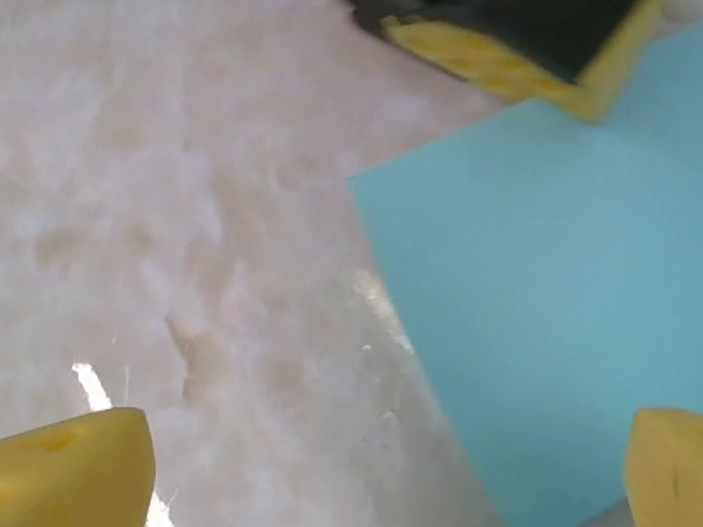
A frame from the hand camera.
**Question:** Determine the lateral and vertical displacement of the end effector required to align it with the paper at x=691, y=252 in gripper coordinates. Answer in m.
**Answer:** The gripper should go 0.084 meters to the right and 0.024 meters down.

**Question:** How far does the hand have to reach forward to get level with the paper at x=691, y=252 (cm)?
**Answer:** Roughly 9.0 centimeters.

